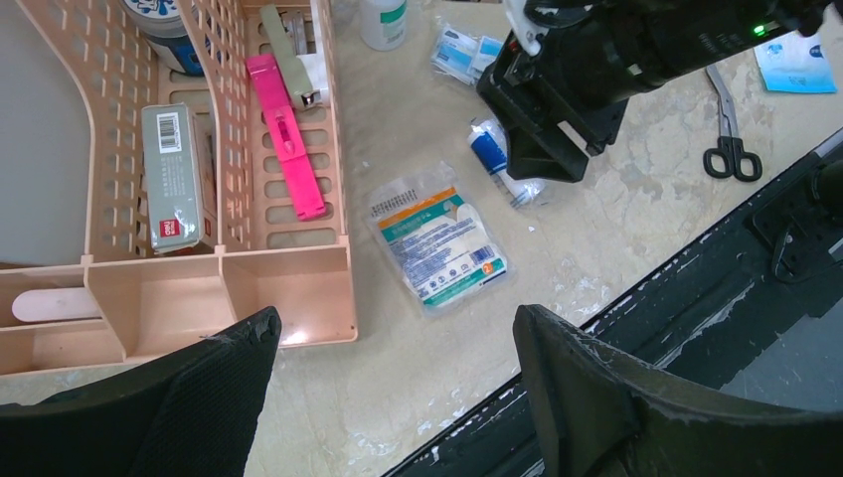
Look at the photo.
Is the grey box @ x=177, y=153 on the left or right of the gripper as seen in the photo? left
What's the remaining forward stroke to the grey box? Measure in cm. 18.0 cm
